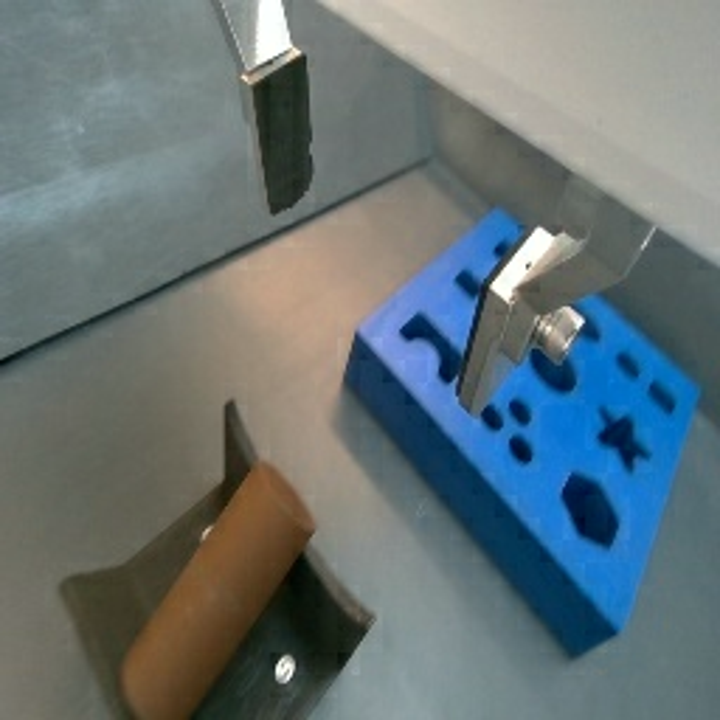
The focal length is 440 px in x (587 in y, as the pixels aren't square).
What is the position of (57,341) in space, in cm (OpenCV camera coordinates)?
(-22.3, -1.0, 33.0)

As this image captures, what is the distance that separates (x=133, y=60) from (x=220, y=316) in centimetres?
17.2

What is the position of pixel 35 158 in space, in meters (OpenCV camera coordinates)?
(-0.231, -0.110, 0.317)

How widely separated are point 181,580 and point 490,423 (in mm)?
231

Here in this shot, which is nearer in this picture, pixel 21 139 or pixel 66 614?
pixel 66 614

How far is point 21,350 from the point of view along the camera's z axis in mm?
314

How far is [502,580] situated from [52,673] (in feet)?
0.93

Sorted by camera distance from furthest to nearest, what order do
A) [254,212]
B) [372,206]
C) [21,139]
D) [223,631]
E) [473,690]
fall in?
[372,206] > [254,212] > [21,139] > [473,690] > [223,631]

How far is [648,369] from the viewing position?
394mm

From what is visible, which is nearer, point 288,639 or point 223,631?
point 223,631

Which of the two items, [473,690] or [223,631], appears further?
[473,690]

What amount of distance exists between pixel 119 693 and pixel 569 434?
314 millimetres

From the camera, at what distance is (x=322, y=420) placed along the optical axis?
0.35m

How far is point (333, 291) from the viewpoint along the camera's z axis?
0.42 metres

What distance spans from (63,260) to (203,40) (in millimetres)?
192

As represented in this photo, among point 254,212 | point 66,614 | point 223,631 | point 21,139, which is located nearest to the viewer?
point 223,631

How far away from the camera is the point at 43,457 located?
0.29m

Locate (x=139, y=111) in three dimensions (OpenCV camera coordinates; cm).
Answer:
(-17.6, -15.4, 36.0)

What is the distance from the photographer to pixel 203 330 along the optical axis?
366 mm

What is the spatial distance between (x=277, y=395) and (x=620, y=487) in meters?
0.26

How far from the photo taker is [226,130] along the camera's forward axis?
0.41 metres

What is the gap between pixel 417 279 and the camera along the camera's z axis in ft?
1.25

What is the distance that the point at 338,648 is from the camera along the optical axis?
0.25 meters
